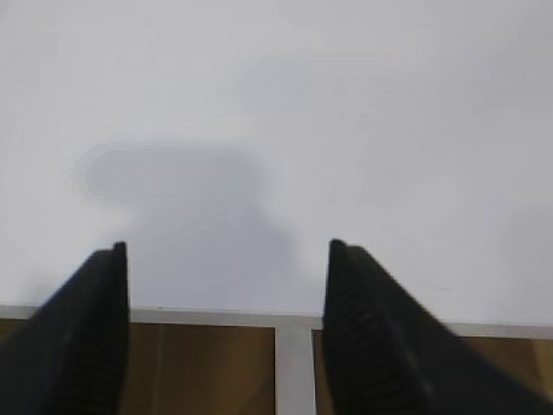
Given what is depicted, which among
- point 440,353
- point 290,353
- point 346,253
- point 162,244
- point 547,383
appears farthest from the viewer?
point 290,353

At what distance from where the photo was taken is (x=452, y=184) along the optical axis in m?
0.389

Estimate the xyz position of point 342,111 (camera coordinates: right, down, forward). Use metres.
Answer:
(0.041, -0.060, 0.408)

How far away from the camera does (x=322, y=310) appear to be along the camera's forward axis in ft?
1.104

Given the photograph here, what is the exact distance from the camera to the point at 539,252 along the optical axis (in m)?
0.372

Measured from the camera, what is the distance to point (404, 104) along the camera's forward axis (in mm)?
416

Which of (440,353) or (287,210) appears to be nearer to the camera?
(440,353)

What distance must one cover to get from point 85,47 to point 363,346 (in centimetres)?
36.1

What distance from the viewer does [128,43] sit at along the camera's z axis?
41.6 centimetres

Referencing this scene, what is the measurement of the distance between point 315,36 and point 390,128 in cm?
8.7

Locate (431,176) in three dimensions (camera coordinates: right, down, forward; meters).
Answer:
(0.090, -0.019, 0.390)

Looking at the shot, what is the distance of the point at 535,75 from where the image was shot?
44.3cm

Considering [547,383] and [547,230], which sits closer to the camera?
[547,230]

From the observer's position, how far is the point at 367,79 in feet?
1.392

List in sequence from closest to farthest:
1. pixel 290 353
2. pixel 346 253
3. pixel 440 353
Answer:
pixel 440 353
pixel 346 253
pixel 290 353

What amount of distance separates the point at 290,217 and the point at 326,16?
16.6cm

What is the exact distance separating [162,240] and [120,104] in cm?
9.7

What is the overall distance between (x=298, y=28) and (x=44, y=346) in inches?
15.20

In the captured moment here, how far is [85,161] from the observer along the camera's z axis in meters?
0.366

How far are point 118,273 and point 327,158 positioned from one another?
0.288 metres

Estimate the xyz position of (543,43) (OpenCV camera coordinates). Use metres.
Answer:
(0.184, -0.114, 0.460)

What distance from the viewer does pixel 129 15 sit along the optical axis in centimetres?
42.9

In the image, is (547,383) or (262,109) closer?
(262,109)
